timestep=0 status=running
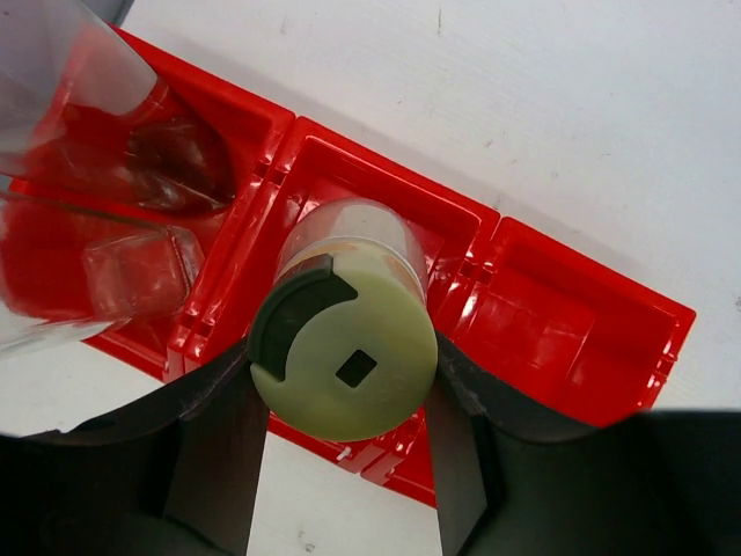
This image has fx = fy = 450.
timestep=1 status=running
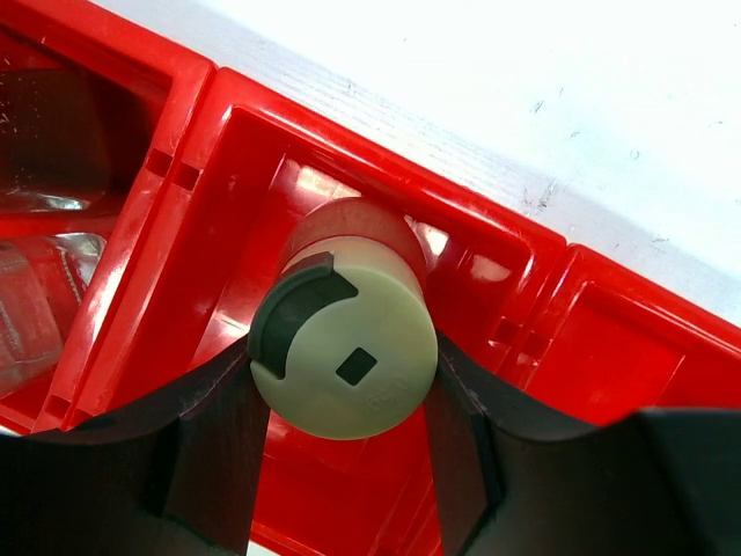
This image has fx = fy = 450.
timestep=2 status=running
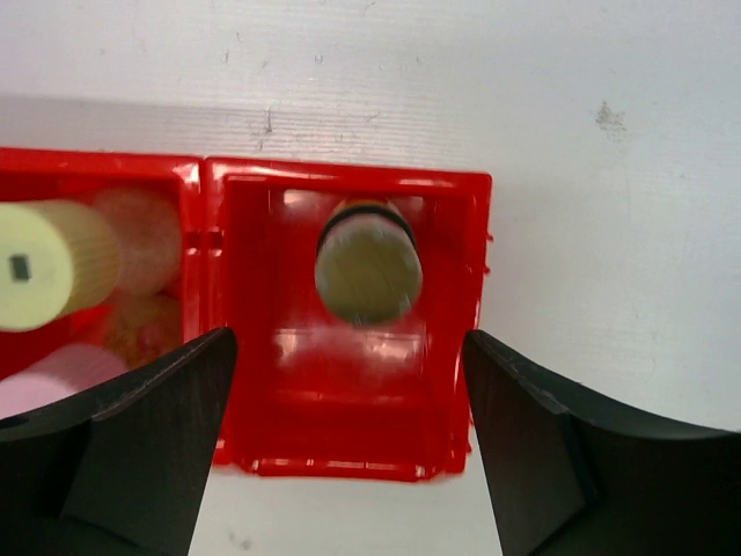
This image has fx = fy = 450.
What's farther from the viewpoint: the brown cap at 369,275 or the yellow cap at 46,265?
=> the yellow cap
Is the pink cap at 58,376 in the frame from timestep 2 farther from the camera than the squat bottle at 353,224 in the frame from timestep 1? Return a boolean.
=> true
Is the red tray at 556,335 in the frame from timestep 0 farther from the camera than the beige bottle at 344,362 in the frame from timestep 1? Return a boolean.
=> true
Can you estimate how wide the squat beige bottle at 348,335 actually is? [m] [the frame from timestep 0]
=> 0.043 m
